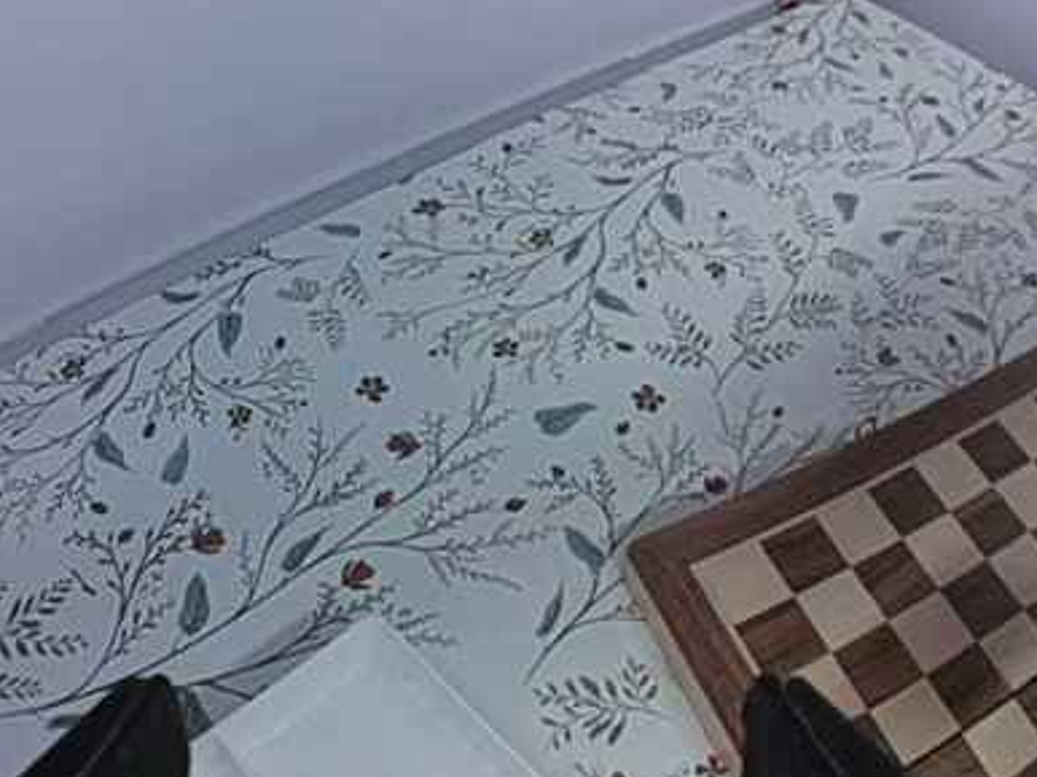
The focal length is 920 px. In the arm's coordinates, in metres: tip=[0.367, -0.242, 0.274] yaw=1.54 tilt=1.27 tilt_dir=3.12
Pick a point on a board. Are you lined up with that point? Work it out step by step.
Board: pixel (952, 560)
Going straight down, the gripper lands: below the picture
Offset right in the picture ≈ 0.210 m
Offset up in the picture ≈ 0.136 m
Picture right, in the arm's axes = (cos(yaw), sin(yaw)) = (cos(1.54), sin(1.54)) = (0.031, 1.000)
Picture up, in the arm's axes = (-sin(yaw), cos(yaw)) = (-1.000, 0.031)
Move = offset right × picture right + offset up × picture up = 0.210 × (0.031, 1.000) + 0.136 × (-1.000, 0.031) = (-0.129, 0.214) m
New position = tip + move = (0.367, -0.242) + (-0.129, 0.214) = (0.238, -0.028) m
Distance to move = √((-0.129)² + 0.214²) = 0.250 m
Lined up (within 0.02 m)? 0.250 ≥ 0.02, so no
